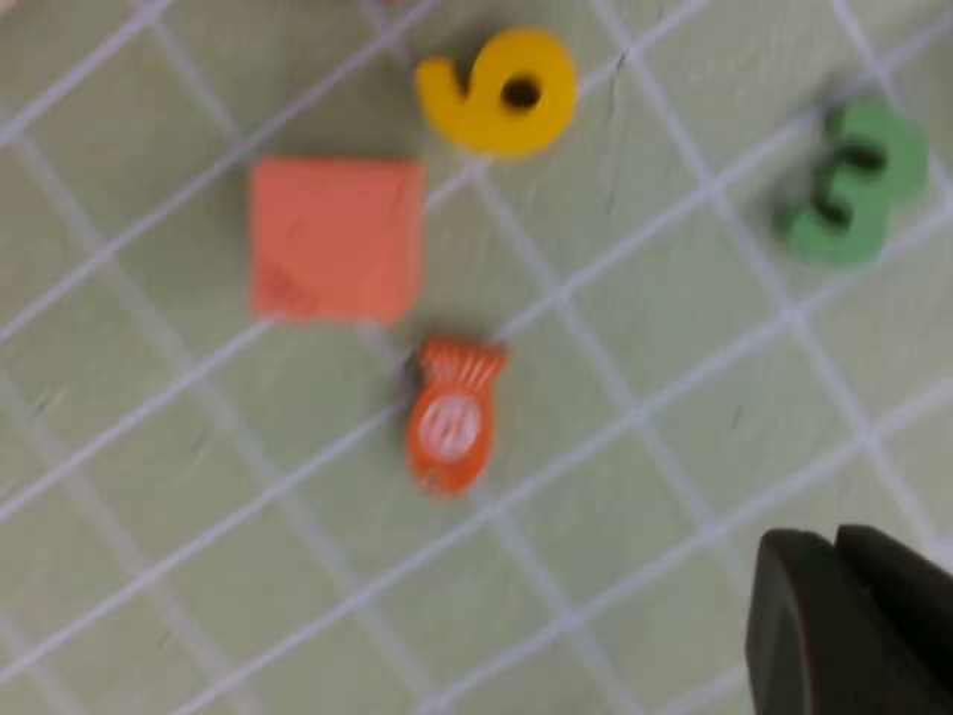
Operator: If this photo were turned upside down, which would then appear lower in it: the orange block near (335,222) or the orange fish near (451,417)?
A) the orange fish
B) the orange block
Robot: B
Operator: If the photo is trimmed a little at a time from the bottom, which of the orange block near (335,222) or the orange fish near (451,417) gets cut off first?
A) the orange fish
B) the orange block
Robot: A
